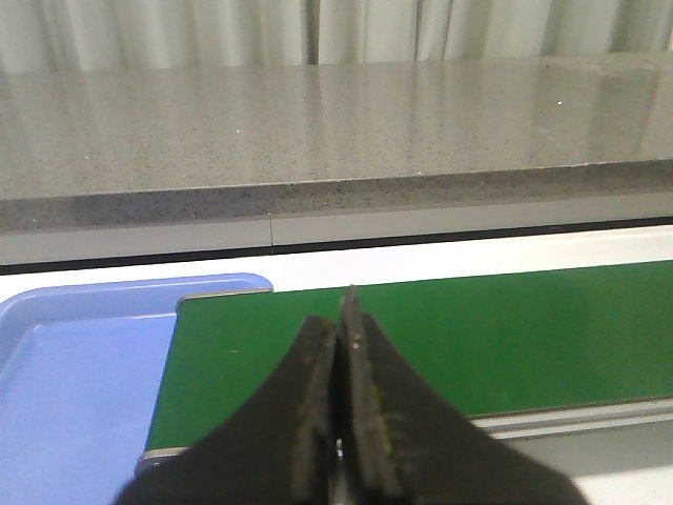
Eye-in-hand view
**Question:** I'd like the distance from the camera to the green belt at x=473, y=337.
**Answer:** Depth: 0.387 metres.

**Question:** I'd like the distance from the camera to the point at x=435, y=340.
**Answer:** Depth: 0.384 metres.

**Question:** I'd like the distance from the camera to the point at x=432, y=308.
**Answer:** Depth: 0.418 metres.

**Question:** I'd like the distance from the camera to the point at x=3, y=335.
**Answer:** Depth: 0.476 metres.

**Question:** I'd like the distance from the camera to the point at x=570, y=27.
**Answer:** Depth: 1.180 metres.

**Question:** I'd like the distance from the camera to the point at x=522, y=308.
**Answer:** Depth: 0.415 metres.

